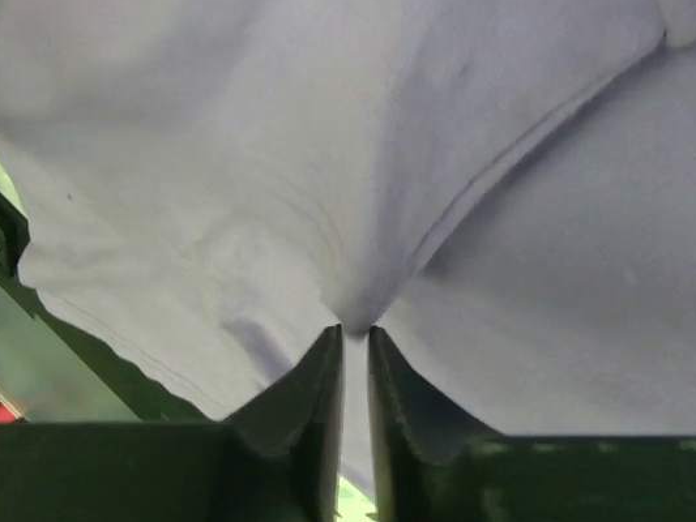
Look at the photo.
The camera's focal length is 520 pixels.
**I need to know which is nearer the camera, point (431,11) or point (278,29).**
Point (431,11).

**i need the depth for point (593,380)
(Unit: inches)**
5.9in.

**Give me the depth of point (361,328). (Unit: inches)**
6.3in.

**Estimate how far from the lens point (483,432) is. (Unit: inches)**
2.8in.

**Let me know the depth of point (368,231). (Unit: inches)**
6.4in.

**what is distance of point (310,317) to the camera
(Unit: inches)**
8.4in.

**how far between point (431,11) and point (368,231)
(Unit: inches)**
2.6in.

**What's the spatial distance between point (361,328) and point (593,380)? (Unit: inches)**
2.8in.

